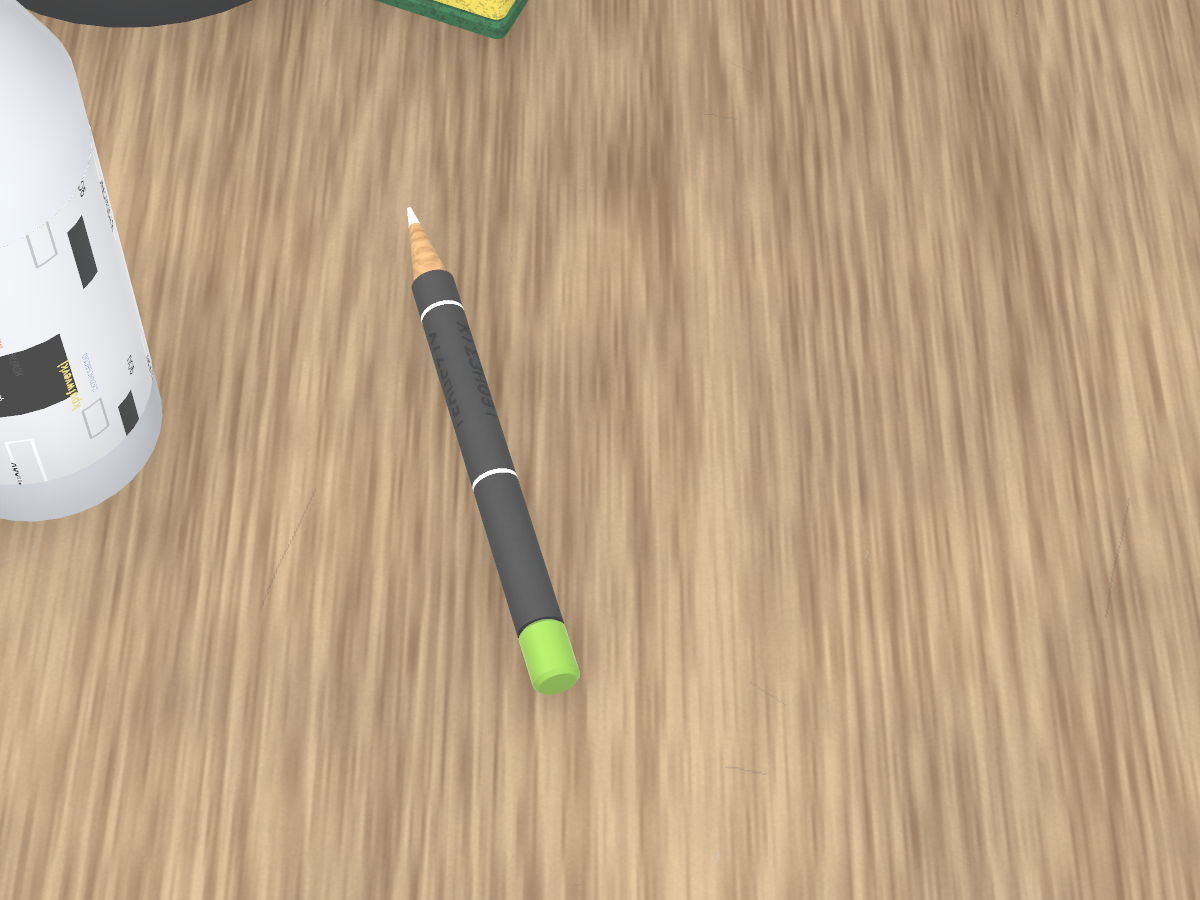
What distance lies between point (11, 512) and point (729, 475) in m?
0.160

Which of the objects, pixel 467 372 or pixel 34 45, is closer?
pixel 34 45

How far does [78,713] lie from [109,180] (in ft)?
0.485

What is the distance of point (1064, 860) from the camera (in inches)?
17.01

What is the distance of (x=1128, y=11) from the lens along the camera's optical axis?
22.41 inches

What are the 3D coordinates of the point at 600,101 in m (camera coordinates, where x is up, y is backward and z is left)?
(0.089, -0.548, 0.000)

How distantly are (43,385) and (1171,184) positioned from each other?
280mm

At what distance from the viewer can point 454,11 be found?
55.7 cm

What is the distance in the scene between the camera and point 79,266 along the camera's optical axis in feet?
1.381

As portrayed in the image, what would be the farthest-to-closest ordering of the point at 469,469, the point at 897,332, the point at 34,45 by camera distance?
the point at 897,332, the point at 469,469, the point at 34,45

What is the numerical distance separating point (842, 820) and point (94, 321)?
0.183 m

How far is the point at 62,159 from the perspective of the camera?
1.312 feet

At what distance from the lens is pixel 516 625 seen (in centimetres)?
45.3

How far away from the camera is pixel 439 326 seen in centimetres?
49.4

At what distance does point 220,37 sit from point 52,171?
16.9 cm

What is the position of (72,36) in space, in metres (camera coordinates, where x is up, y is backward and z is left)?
(0.108, -0.558, 0.138)

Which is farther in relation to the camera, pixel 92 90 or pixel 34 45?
pixel 92 90

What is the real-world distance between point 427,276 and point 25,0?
0.147 m

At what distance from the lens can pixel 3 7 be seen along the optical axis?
386 mm

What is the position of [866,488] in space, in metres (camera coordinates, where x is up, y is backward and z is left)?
(-0.009, -0.482, -0.060)

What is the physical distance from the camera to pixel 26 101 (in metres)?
0.389

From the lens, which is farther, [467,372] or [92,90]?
[92,90]

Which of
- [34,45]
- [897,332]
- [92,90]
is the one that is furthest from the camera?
[92,90]
